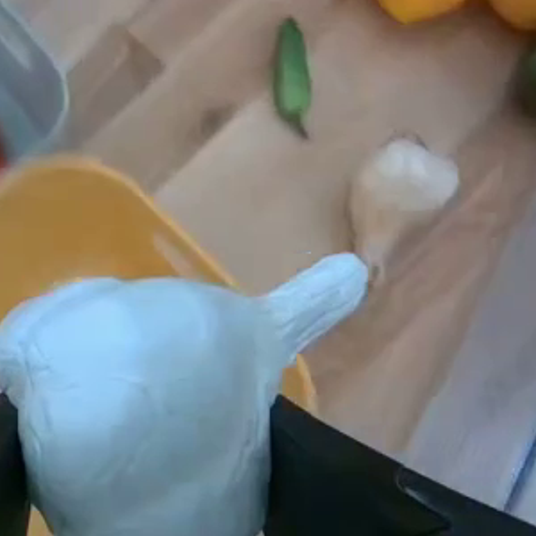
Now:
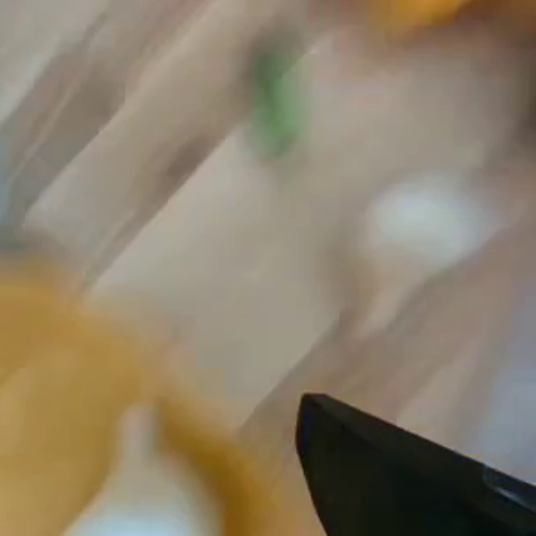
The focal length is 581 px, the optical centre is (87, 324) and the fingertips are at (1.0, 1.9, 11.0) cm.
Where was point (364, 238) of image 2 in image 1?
[359, 191]
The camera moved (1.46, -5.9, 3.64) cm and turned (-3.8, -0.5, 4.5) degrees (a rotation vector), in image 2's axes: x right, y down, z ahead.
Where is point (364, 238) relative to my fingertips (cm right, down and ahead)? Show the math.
Same point in image 1: (359, 191)
Lens distortion: small
With the camera's turn undone = (359, 191) rotated by (3.8, 0.5, -4.5) degrees = (357, 127)
Parallax in y = 127 - 238 = -111 px
Pixels from centre = 127 - 324 = -197 px
Depth = (focal length * move down - pixels from centre * move ahead) / parallax = (581 * (-5.9) - (-197) * 3.64) / (-111) = (-3427.9 - (-717.08)) / (-111) = -2710.82 / (-111) = 24.4 cm
Right of the camera = (x - centre x) * depth / focal length = (364 - 87) * 24.4 / 581 = 11.6 cm
Down from the camera = (y - centre y) * depth / focal length = (238 - 324) * 24.4 / 581 = -3.6 cm
From the fingertips = (right, down, depth) - fingertips = (11.6, -3.6, 24.4) - (1.0, 1.9, 11.0) = (10.6, -5.5, 13.4) cm
Is that point where the fingertips would close? no
